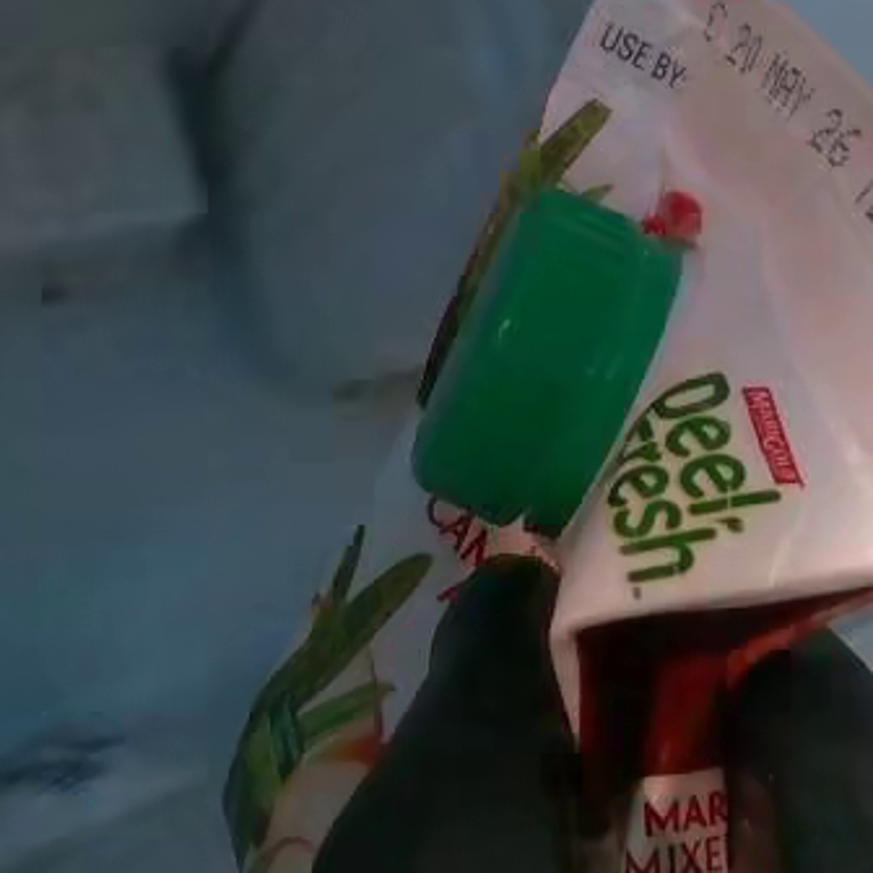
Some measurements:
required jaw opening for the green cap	1.4cm
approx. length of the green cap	2.4cm
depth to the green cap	7.5cm
